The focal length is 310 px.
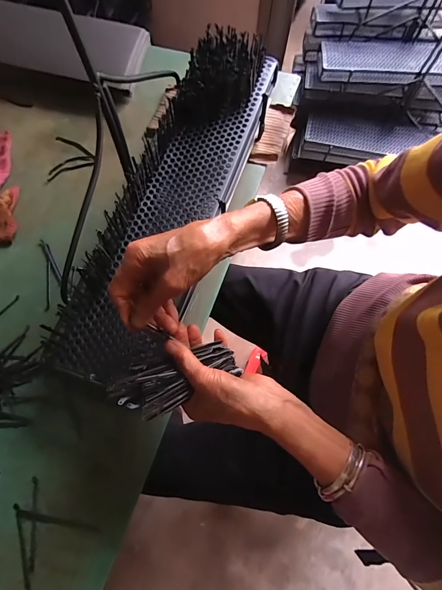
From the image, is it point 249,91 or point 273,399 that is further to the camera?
point 249,91

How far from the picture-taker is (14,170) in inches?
22.86

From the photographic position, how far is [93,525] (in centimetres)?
36.3

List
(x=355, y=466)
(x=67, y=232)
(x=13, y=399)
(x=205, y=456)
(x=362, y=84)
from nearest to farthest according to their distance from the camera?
(x=355, y=466) → (x=13, y=399) → (x=205, y=456) → (x=67, y=232) → (x=362, y=84)

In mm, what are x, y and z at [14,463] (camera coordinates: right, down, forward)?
(-292, 238, 382)

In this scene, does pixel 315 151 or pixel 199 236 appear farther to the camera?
pixel 315 151

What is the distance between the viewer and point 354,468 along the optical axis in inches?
10.86

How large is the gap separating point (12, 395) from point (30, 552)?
20.9 cm

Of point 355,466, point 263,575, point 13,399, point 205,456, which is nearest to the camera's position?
point 355,466

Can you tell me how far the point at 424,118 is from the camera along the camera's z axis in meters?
1.28

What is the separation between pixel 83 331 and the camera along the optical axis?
15.07 inches

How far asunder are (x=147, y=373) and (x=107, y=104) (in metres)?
0.32

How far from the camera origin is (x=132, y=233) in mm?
445

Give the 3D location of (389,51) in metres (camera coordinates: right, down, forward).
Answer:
(0.560, -0.815, 1.189)

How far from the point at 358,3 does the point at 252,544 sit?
178.2cm

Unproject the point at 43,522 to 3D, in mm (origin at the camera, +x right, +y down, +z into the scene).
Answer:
(-237, 304, 357)

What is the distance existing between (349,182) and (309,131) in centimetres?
101.2

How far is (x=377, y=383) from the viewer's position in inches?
14.03

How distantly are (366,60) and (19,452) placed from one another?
148.5 centimetres

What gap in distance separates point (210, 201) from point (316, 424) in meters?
0.33

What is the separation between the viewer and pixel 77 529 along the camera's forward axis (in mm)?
359

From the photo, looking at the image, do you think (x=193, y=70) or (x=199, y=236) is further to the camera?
(x=193, y=70)

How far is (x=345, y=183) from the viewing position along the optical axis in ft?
1.22
